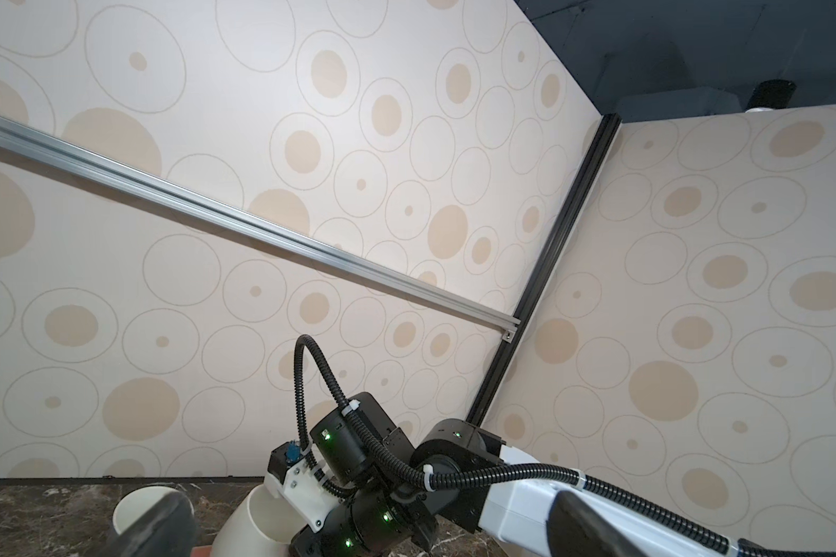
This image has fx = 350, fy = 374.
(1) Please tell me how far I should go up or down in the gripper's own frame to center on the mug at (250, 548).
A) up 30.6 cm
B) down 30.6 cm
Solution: B
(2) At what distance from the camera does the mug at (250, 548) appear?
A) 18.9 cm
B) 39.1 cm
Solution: B
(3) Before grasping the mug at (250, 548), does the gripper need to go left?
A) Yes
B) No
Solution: A
